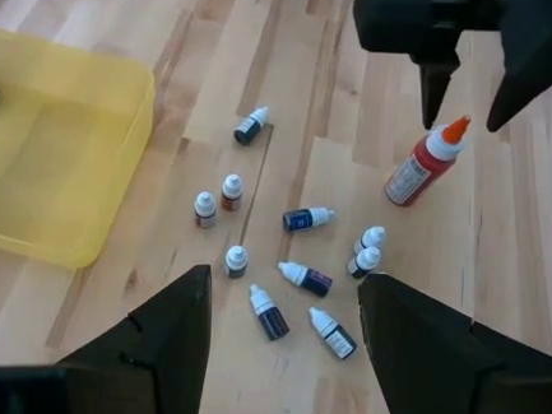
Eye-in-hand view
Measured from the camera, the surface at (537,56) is 21.0 centimetres away.
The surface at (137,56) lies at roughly 45.5 centimetres from the camera.
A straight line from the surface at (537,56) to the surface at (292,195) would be 23.7 centimetres long.
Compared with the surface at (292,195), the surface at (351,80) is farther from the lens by 7.9 centimetres.
